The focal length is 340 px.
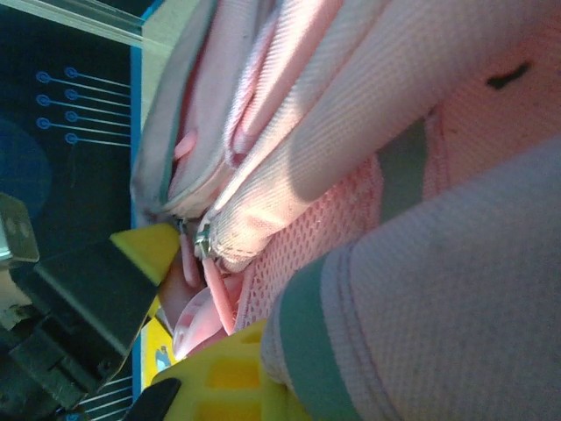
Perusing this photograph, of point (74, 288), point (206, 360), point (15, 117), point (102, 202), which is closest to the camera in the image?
point (206, 360)

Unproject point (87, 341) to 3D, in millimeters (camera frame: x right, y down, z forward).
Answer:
(-90, 59, 157)

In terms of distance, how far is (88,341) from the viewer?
6.18 inches

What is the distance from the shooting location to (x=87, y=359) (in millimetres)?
157

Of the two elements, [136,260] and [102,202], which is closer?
[136,260]

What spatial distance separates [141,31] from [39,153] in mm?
277

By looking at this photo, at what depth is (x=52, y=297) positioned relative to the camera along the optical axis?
154mm

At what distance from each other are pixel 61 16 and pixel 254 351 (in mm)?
682

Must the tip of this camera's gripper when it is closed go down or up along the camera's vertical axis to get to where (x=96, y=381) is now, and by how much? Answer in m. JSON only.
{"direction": "down", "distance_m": 0.043}

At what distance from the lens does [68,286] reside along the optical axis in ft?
0.51

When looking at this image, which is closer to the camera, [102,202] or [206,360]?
[206,360]

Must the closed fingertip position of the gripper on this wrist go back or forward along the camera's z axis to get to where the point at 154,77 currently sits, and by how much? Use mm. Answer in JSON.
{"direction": "forward", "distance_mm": 443}

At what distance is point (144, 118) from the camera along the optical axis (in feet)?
1.88

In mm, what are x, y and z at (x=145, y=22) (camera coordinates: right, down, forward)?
(-232, -327, 581)

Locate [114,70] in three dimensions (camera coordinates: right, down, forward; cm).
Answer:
(-30.3, -25.9, 61.5)

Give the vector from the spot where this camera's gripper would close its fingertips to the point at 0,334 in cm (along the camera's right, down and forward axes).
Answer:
(-13.2, 2.2, 6.5)

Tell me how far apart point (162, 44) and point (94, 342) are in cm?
49.0

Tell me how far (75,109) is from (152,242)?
52.4 centimetres

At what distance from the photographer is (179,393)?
0.06m

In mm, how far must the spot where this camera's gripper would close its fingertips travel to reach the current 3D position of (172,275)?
99

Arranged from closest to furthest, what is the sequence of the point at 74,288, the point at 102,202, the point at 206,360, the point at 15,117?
the point at 206,360 → the point at 74,288 → the point at 15,117 → the point at 102,202

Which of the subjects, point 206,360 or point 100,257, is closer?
point 206,360

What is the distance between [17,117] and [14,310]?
0.50m

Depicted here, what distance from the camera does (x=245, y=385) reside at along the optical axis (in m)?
0.07

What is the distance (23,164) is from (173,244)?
0.49 m

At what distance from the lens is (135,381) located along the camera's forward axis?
24.40 inches

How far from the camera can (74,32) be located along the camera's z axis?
0.57 m
